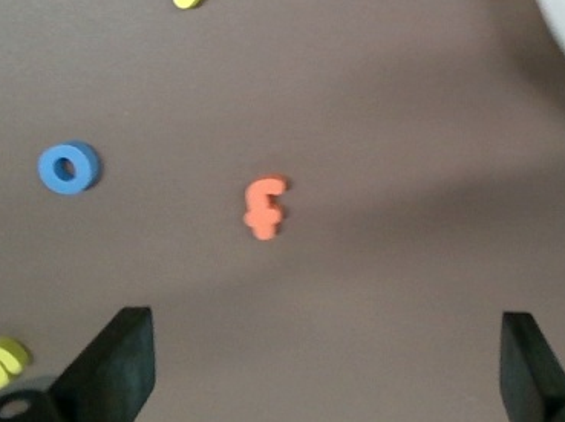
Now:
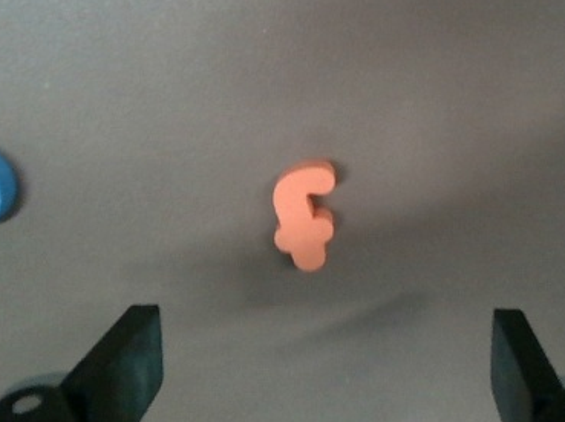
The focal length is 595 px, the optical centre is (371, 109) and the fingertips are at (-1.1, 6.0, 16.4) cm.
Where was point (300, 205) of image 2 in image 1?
[262, 200]
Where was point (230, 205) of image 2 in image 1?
[221, 195]
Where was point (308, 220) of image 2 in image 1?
[265, 209]
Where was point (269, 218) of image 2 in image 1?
[242, 205]
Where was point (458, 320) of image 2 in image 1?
[352, 285]
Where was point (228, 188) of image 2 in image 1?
[221, 185]
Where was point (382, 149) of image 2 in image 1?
[315, 173]
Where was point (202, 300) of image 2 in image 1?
[195, 249]
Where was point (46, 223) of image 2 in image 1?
[113, 193]
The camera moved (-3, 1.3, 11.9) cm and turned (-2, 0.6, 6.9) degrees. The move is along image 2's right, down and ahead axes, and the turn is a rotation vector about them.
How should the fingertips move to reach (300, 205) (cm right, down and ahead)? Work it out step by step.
In image 1: (262, 200)
Lens distortion: small
Without the rotation = (262, 200) rotated by (2, -0.6, -6.9) degrees = (267, 192)
Disparity in x = 267 - 300 = -33 px
Pixels from centre = 267 - 371 = -104 px
Depth = (focal length · move right - pixels from centre · move ahead) / disparity = (595 · (-3) - (-104) · 11.9) / (-33) = (-1785 - (-1237.6)) / (-33) = -547.4 / (-33) = 16.6 cm
Right of the camera = (x - centre x) · depth / focal length = (300 - 371) · 16.6 / 595 = -2.0 cm
Down from the camera = (y - centre y) · depth / focal length = (205 - 109) · 16.6 / 595 = 2.7 cm
From the fingertips = (right, down, depth) - fingertips = (-2.0, 2.7, 16.6) - (-1.1, 6.0, 16.4) = (-0.9, -3.3, 0.2) cm
If I closed now, would that point be between the fingertips? no
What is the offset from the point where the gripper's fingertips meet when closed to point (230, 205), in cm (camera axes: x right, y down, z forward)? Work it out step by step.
In image 1: (221, 195)
Lens distortion: small
Without the rotation = (221, 195) rotated by (2, -0.6, -6.9) degrees = (225, 192)
Disparity in y = 192 - 205 = -13 px
Pixels from centre = 192 - 109 = 83 px
Depth = (focal length · move down - pixels from centre · move ahead) / disparity = (595 · 1.3 - 83 · 11.9) / (-13) = (773.5 - 987.7) / (-13) = -214.2 / (-13) = 16.5 cm
Right of the camera = (x - centre x) · depth / focal length = (230 - 371) · 16.5 / 595 = -3.9 cm
Down from the camera = (y - centre y) · depth / focal length = (205 - 109) · 16.5 / 595 = 2.7 cm
From the fingertips = (right, down, depth) - fingertips = (-3.9, 2.7, 16.5) - (-1.1, 6.0, 16.4) = (-2.8, -3.3, 0.1) cm
If I closed now, would that point be between the fingertips? no
